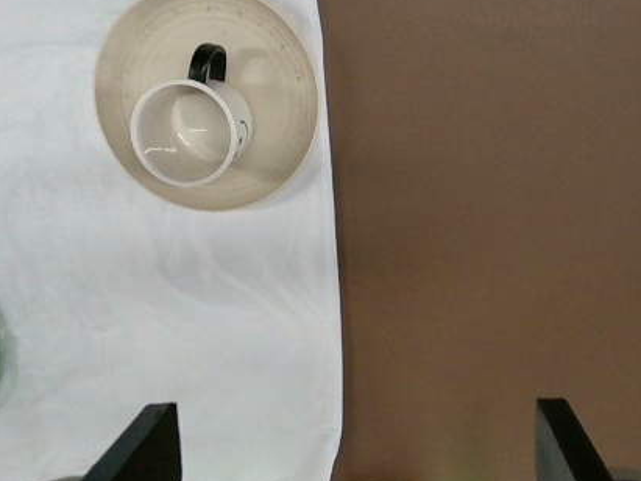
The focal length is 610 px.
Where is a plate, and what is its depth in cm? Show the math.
Pixel: (150, 44)
Edge pixels: (95, 96), (317, 96)
Size in the image = 317 − 95 = 222 px
Actual size ≈ 22.3 cm
Distance from the camera = focal length × actual size / size in the image = 610 × 22.3 / 222 = 61.3 cm
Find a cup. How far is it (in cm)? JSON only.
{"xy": [192, 125], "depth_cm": 61.5}
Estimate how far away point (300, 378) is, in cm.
67.9
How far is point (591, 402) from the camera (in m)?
0.68
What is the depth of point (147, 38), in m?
0.60
